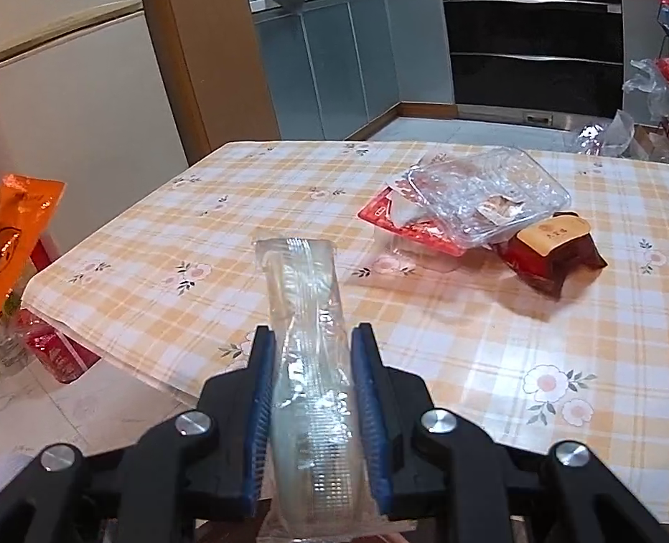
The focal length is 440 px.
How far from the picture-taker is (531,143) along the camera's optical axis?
1817mm

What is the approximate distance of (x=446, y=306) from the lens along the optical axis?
16.66 inches

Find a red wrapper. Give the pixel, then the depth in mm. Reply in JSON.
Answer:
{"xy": [395, 220], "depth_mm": 472}

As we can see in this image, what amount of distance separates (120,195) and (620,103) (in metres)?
2.115

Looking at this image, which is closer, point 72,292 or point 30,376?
point 72,292

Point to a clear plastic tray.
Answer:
(485,195)

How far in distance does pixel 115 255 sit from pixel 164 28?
771 mm

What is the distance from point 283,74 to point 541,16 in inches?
49.00

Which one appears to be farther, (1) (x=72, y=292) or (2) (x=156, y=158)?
(2) (x=156, y=158)

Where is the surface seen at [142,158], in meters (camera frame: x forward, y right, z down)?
(1.118, -0.534, -0.309)

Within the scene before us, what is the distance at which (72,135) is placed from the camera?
0.928 m

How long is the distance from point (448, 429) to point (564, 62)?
219.2 centimetres

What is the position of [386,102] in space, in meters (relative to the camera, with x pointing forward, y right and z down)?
(2.210, 0.283, -0.891)

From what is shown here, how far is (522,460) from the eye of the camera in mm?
76

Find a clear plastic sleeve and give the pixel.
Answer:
(309, 381)

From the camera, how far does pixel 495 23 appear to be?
5.825ft

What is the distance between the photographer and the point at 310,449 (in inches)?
3.92

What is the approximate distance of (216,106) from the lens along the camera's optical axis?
1.217 meters

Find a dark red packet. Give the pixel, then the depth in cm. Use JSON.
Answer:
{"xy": [553, 249], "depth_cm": 37.8}

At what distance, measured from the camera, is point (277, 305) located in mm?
130

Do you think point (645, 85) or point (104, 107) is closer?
point (104, 107)
